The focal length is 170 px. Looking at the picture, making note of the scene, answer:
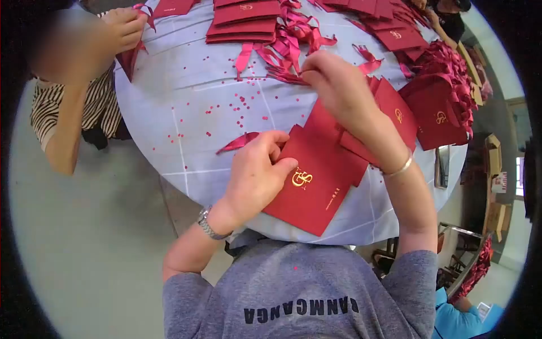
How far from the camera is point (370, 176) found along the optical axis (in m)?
0.29

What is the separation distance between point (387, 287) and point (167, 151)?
0.43m

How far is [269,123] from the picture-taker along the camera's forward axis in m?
0.28

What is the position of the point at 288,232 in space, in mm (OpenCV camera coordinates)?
(25, 93, 285)

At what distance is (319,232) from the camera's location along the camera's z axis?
0.29 meters

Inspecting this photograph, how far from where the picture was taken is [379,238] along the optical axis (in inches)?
12.00

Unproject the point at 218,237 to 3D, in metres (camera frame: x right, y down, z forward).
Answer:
(-0.075, 0.081, 0.219)

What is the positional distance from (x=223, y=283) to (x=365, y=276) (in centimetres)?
22.4

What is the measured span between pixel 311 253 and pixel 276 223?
8.8 centimetres

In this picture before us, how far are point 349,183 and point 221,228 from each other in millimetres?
223

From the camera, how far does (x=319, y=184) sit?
0.906 feet

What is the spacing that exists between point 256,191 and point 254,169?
2.7 cm

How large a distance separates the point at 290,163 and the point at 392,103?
241mm

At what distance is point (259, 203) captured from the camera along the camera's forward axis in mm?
210

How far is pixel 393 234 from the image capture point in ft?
1.02

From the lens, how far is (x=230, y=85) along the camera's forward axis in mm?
270

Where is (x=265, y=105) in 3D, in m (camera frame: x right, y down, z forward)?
(-0.015, -0.124, 0.278)

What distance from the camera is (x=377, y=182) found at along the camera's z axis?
0.962 ft
